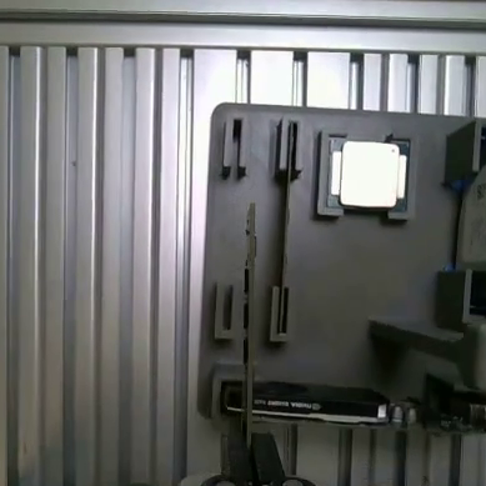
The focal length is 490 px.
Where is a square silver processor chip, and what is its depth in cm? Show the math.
Position in the image: (370, 169)
Edge pixels: (332, 173), (405, 177)
Span in pixels = sqrt((405 - 332)^2 + (177 - 173)^2) = 73 px
Physical span: about 4.9 cm
Depth = focal length * physical span / span in pixels = 490 * 4.9 / 73 = 32.9 cm
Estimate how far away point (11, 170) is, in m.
0.338
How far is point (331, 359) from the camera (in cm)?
34.0
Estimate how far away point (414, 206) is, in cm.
32.9
